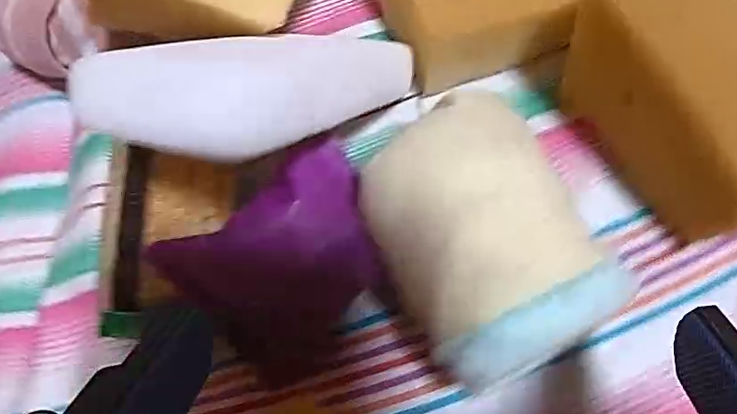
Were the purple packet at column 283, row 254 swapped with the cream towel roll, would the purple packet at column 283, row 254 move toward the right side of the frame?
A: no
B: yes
B: yes
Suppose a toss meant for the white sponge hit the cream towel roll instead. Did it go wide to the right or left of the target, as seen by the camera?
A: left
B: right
B: right
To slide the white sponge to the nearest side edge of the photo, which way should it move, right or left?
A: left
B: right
A: left
